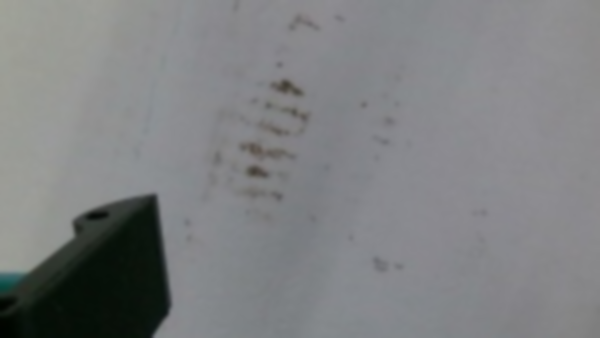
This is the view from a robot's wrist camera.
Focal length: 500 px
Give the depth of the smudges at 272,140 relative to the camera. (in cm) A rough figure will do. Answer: around 26 cm
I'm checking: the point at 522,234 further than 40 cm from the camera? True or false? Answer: false
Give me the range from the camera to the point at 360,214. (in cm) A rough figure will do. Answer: around 26 cm
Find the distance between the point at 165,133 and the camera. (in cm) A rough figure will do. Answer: around 26 cm
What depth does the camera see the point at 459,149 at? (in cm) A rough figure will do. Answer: around 25 cm
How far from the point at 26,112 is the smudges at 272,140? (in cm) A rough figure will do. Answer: around 12 cm
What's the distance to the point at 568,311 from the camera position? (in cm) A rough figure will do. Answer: around 25 cm
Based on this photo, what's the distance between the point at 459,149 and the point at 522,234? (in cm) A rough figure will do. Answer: around 6 cm
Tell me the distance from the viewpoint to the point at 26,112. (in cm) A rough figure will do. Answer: around 27 cm
